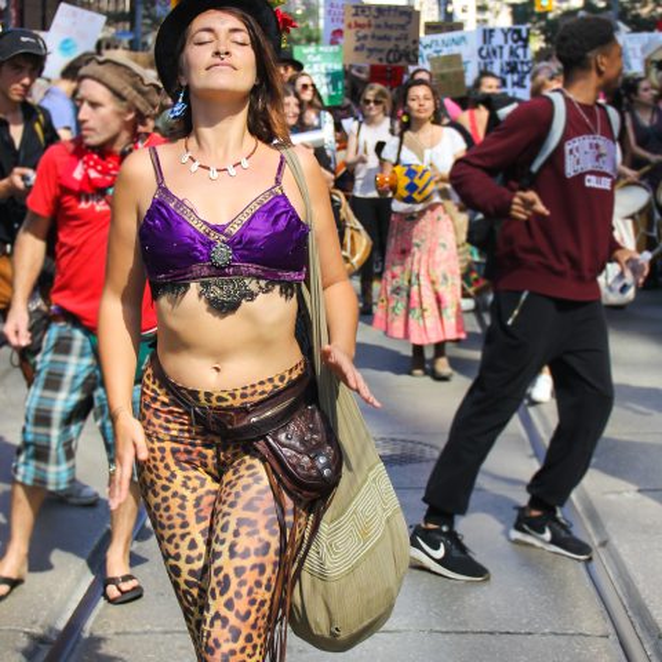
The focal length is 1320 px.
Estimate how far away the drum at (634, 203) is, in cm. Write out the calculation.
Endpoints: (614, 198), (651, 198)
True span ≈ 29.4 cm
Span in the image = 651 - 614 = 37 px
Depth = focal length × true span / span in the image = 1320 × 29.4 / 37 = 1048.9 cm
